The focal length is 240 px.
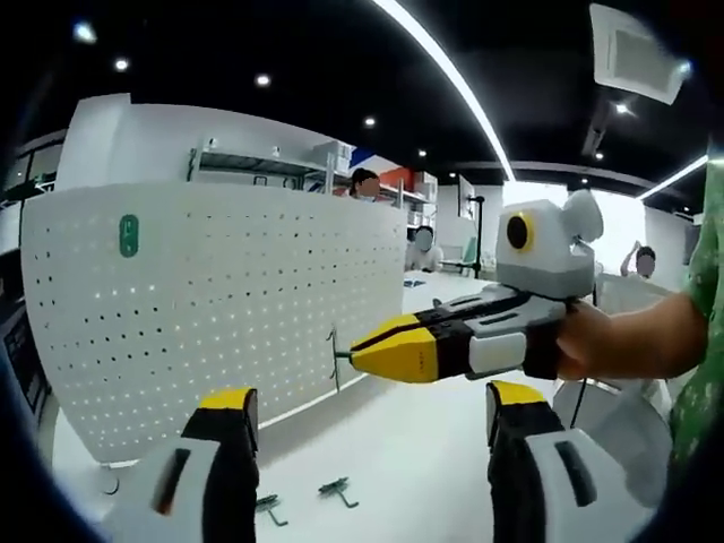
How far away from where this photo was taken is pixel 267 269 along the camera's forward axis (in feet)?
1.000

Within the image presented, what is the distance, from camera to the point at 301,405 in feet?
1.249

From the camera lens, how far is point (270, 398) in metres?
0.329

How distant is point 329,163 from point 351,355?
9.003ft

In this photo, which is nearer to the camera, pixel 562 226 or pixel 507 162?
pixel 562 226

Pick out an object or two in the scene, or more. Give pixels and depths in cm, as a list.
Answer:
- table (419, 475): 24.3 cm

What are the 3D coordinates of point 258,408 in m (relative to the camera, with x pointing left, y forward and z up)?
(0.174, 0.311, -0.211)

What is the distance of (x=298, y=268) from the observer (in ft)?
1.125

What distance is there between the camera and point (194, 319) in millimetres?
231

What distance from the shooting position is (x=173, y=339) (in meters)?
0.210

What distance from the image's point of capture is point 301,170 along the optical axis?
2569mm

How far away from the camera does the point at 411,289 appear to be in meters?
1.429

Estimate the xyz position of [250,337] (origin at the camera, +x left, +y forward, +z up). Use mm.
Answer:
(162, 296, -84)

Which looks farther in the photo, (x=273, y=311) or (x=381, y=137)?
(x=381, y=137)

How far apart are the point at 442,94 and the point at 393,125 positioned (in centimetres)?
123.1

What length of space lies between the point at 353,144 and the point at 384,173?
0.952 m

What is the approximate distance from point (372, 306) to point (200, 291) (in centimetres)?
33.8

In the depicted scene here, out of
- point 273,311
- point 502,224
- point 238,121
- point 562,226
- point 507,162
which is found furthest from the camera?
point 507,162
